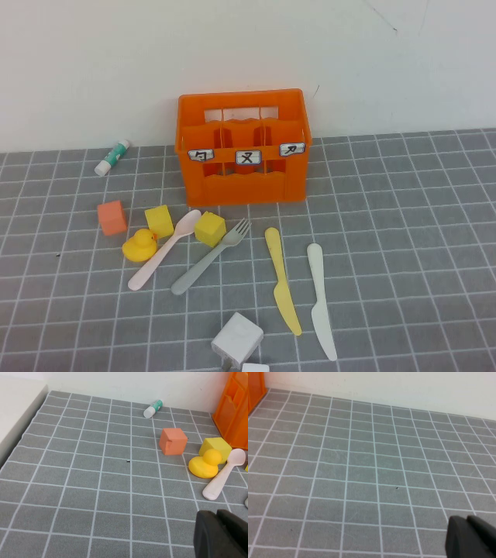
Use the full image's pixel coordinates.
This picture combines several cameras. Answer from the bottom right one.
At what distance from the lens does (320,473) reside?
38.1cm

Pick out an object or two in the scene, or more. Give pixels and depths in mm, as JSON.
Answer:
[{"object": "holder", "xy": [255, 389], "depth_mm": 488}]

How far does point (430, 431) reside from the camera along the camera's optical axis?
546 mm

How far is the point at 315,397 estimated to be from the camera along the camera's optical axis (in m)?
0.57

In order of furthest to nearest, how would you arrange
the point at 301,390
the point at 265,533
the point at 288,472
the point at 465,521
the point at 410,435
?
the point at 301,390
the point at 410,435
the point at 288,472
the point at 265,533
the point at 465,521

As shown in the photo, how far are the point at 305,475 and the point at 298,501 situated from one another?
0.179 ft

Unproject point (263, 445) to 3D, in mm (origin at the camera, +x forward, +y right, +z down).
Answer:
(408, -184, -42)

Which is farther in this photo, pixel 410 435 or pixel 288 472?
pixel 410 435

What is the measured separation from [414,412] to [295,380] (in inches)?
11.89

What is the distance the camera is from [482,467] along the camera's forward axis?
1.549 ft

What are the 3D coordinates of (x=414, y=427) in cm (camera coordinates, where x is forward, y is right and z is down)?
(54.7, 10.0, -9.9)

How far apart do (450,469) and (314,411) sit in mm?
315

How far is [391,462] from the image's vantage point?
1.430 feet

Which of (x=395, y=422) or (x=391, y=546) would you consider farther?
(x=395, y=422)

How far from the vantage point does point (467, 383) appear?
578 mm

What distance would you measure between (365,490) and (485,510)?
0.644ft

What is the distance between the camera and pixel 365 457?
431mm

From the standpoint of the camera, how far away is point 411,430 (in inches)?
21.10
